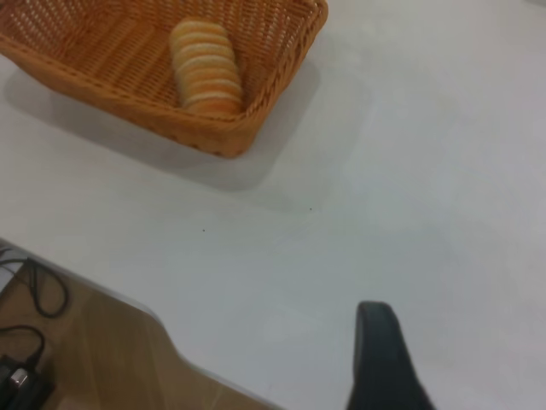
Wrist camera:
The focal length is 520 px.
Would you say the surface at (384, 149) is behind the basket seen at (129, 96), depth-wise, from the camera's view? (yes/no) yes
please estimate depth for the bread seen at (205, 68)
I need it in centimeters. 50.3 cm
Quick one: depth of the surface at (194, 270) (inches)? 17.9 in
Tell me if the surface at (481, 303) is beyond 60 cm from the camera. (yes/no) no
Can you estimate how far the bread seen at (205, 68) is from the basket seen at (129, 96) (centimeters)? 9.1 cm
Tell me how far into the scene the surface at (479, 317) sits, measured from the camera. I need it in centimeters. 44.6 cm
